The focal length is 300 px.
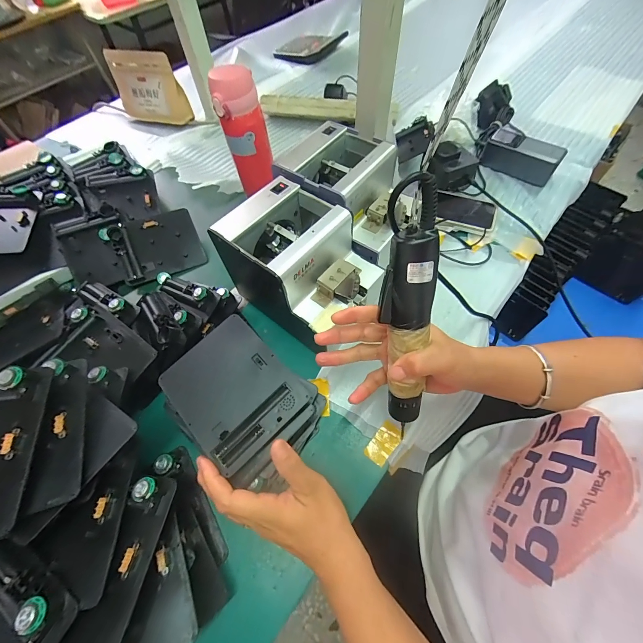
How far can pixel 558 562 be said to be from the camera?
186 millimetres

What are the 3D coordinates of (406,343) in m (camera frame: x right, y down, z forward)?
(0.076, 0.019, 0.271)

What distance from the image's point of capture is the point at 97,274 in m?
0.497

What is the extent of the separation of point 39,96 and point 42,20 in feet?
1.047

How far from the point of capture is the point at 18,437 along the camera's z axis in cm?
25.7

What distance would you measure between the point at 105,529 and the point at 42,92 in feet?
6.684

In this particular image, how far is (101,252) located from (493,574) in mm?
655

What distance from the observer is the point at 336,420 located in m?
0.378

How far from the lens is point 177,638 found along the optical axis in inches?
10.00

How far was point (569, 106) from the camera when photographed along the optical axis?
0.668m

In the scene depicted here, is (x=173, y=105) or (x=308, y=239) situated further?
(x=173, y=105)

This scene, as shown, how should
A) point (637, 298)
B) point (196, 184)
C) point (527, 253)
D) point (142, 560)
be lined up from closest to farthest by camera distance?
point (142, 560) → point (527, 253) → point (196, 184) → point (637, 298)

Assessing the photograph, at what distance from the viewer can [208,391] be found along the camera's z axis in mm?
316

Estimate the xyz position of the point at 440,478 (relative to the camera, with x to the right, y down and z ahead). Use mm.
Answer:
(179, 236, 452)

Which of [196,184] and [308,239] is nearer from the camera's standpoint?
[308,239]

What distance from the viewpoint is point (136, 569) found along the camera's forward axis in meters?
0.259

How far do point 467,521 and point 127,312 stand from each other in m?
0.478

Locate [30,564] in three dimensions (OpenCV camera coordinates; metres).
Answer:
(-0.239, 0.199, 0.247)

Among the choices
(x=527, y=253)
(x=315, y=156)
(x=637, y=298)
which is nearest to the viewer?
(x=315, y=156)

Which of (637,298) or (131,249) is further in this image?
(637,298)

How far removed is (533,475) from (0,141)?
2.236m

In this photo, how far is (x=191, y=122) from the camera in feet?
2.423

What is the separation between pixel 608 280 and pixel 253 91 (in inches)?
32.41
